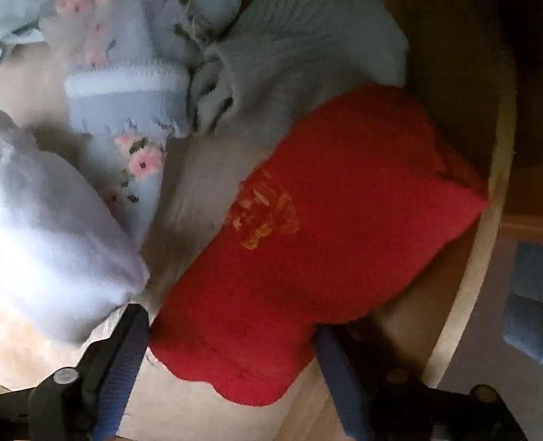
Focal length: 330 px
Query: Tell me the distance from the viewpoint to point [54, 212]. Use mm. Roughly is fine. Leave out the unit.
Result: 79
Query: Point [91, 415] and point [377, 75]: which of them is farther from the lens?
Result: point [377, 75]
Query: Next: point [185, 37] or point [411, 25], which is closer to the camera?
Result: point [185, 37]
